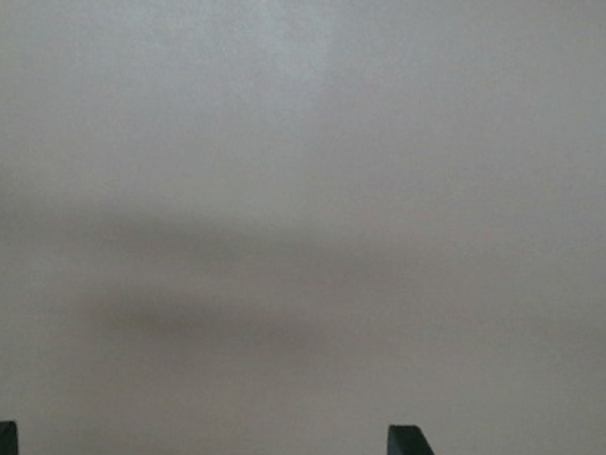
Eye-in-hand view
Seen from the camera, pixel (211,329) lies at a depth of 23 inches.
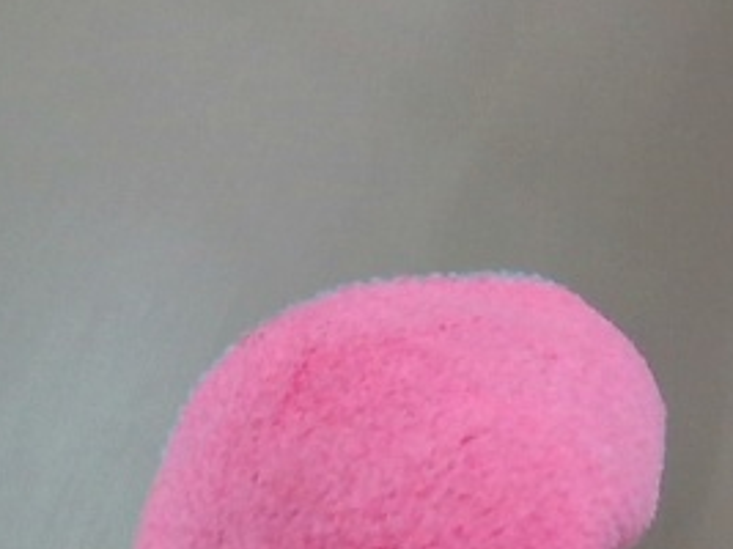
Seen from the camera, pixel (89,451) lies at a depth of 14 inches.
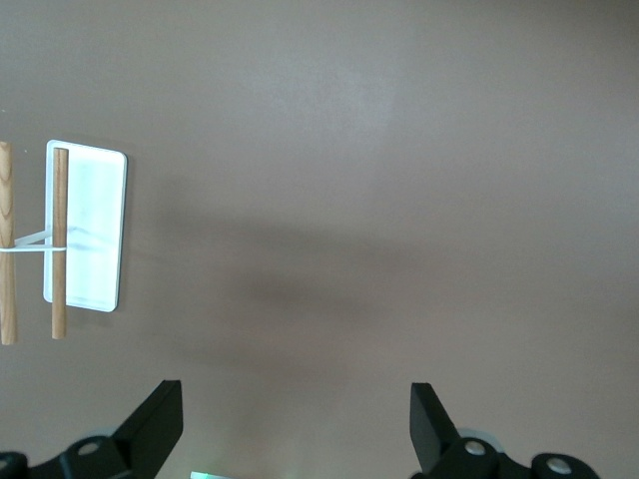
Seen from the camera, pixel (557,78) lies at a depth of 20 inches.
